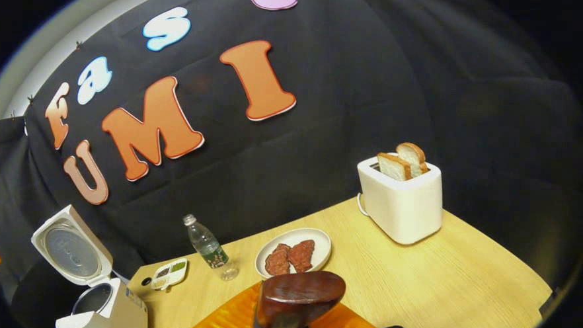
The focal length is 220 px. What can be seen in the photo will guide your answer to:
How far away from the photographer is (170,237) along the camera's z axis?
2.209 feet

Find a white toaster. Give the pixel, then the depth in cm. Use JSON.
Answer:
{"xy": [401, 207], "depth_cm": 32.1}

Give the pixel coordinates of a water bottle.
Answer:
(207,247)

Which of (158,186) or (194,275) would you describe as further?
(158,186)

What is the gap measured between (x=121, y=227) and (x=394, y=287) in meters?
0.969

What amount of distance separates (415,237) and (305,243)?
10.29 inches

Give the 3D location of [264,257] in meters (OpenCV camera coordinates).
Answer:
(-0.066, 0.261, 0.475)

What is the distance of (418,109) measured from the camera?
0.640m

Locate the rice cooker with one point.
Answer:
(107,323)

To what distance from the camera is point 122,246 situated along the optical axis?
0.655m

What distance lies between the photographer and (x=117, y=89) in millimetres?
522

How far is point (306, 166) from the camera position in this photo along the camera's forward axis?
25.92 inches

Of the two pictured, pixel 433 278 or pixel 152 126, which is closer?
pixel 433 278

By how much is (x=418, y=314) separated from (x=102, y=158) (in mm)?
1021

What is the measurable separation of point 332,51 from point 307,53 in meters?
0.083

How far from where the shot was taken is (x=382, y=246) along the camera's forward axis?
378 millimetres

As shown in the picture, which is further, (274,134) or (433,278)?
(274,134)

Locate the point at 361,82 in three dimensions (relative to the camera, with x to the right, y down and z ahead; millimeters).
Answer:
(228, -301, 617)

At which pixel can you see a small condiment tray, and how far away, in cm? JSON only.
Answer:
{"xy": [170, 274], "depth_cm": 52.6}

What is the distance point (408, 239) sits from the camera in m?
0.333

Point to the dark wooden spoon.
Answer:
(301, 298)

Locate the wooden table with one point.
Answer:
[448,289]

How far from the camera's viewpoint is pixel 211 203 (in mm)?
657
